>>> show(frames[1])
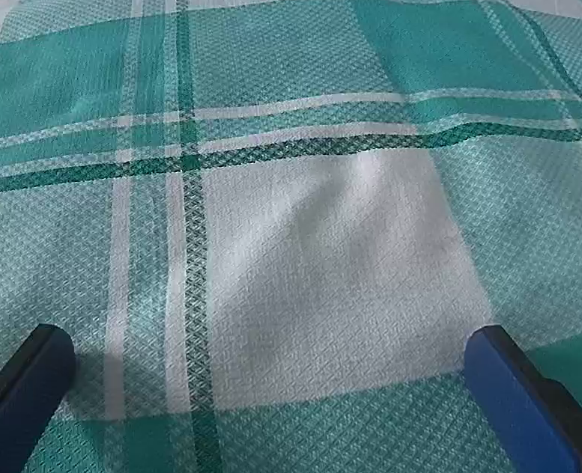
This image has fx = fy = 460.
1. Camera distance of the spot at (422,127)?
0.158 m
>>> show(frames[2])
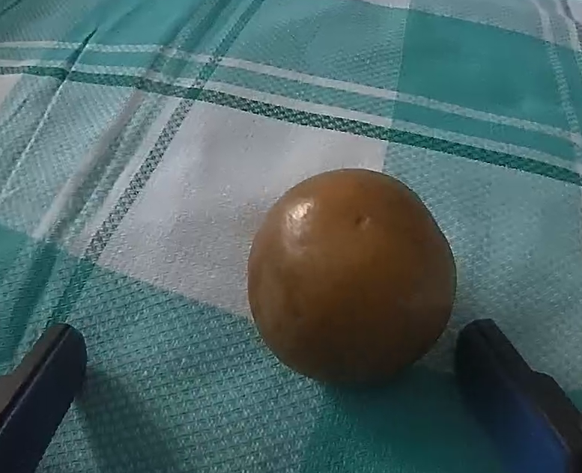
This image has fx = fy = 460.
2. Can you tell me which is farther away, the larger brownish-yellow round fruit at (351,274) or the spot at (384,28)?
the spot at (384,28)
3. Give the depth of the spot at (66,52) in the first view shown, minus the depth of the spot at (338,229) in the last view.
0.091 m
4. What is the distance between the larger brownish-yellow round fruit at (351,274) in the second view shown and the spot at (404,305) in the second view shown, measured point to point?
0.013 m
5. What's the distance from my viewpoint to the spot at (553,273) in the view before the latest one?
0.127 m
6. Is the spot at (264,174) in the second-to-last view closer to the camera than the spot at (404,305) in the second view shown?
no
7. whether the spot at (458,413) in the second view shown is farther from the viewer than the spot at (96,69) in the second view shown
no
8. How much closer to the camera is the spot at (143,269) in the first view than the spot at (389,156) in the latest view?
0.030 m
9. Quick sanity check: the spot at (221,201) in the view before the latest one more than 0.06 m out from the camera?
yes
